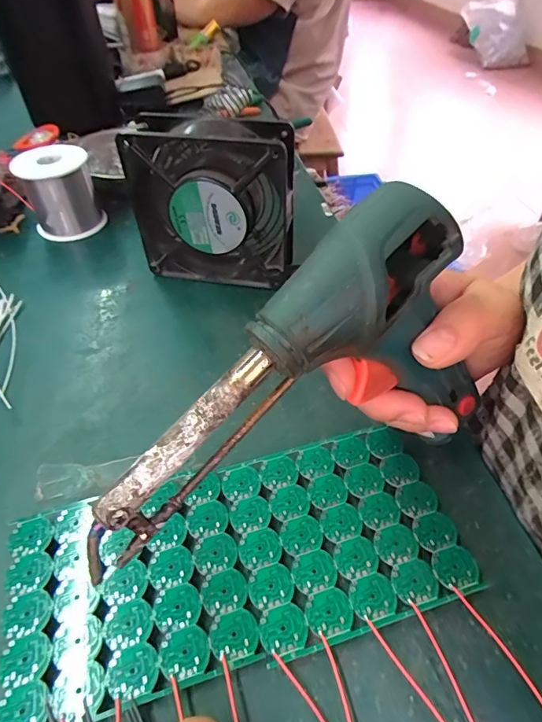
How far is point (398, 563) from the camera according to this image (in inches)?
8.50

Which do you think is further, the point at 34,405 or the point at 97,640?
the point at 34,405

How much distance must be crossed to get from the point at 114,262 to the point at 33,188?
0.304ft

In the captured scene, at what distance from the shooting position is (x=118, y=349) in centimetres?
32.7

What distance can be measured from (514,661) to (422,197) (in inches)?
7.86

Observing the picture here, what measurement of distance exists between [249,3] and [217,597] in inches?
52.10

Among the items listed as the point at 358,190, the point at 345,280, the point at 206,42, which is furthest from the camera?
the point at 358,190

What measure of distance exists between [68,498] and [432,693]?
19.9 cm

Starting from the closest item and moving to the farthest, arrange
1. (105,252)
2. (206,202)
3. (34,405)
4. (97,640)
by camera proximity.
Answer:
(97,640)
(34,405)
(206,202)
(105,252)

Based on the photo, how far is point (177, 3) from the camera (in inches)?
37.57

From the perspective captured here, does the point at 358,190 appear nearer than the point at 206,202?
No

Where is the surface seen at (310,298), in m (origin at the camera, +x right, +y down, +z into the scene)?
(0.014, -0.022, 0.157)

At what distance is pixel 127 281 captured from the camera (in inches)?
15.19

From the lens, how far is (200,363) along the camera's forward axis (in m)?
0.322

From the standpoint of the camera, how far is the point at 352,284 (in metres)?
0.156

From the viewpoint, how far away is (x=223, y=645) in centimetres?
19.2

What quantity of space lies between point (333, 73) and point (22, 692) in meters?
1.433

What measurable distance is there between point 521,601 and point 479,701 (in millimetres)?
49

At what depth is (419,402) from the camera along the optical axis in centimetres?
21.1

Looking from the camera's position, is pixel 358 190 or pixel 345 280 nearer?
pixel 345 280

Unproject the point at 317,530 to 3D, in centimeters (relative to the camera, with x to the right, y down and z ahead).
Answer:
(2.4, 8.6, 22.7)

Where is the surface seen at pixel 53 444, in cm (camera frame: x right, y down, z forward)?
(-13.2, 5.1, 27.1)

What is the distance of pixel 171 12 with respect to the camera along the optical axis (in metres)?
0.994
